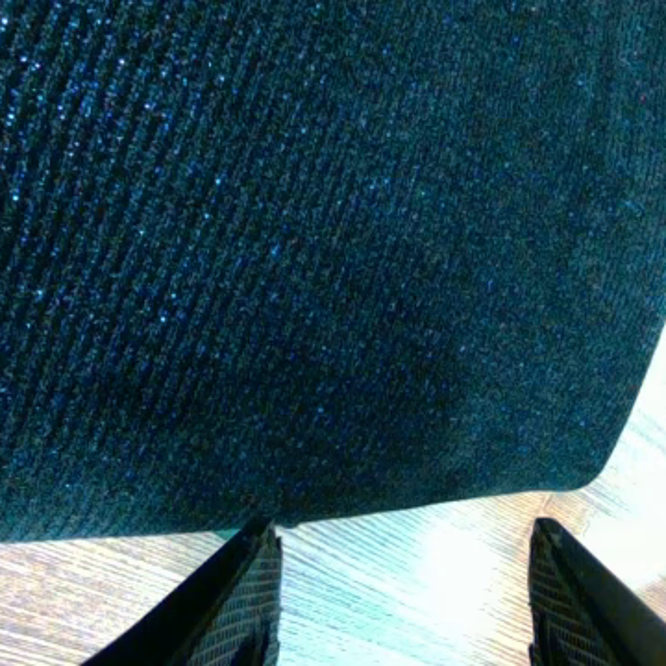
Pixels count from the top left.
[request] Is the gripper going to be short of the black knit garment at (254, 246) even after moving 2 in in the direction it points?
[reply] Nope
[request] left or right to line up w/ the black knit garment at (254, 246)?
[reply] Left
